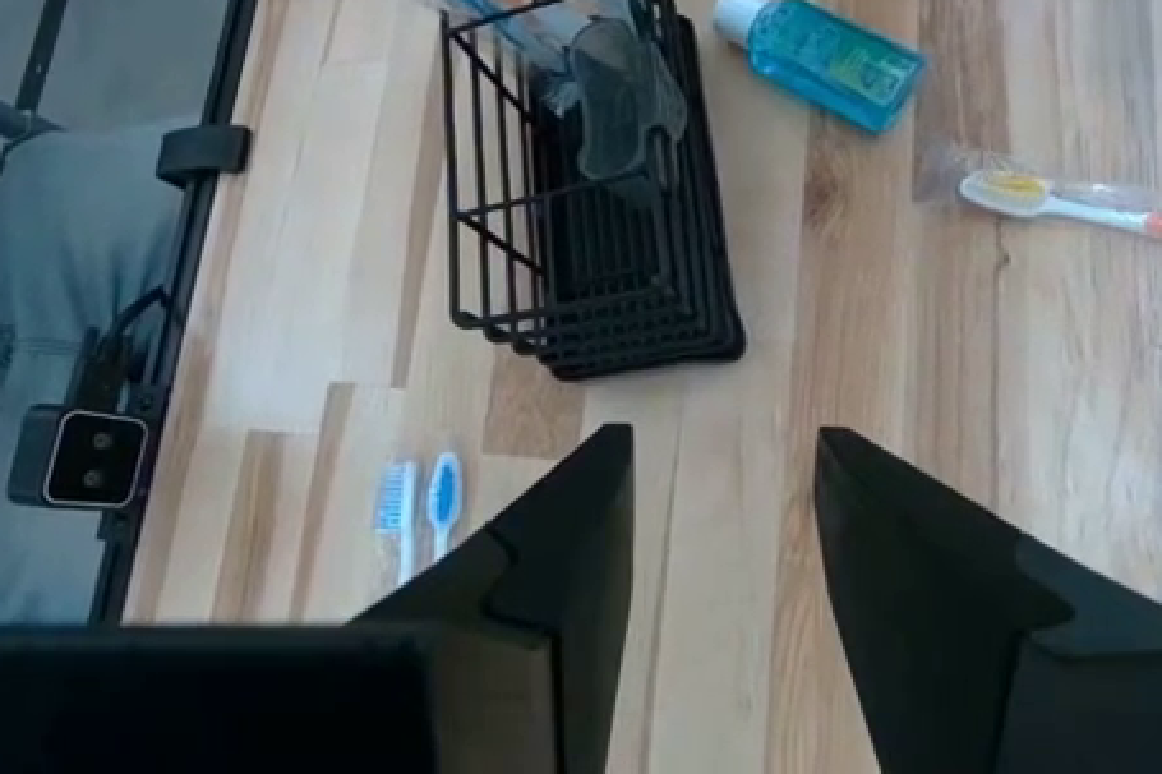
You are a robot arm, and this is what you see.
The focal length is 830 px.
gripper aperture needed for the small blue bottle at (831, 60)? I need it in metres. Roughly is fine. 0.04
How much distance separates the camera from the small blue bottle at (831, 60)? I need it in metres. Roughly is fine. 0.34
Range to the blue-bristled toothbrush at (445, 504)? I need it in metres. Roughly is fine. 0.35
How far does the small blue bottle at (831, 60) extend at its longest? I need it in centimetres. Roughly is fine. 9
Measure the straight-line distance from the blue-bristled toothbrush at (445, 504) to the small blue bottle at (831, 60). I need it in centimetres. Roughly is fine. 25
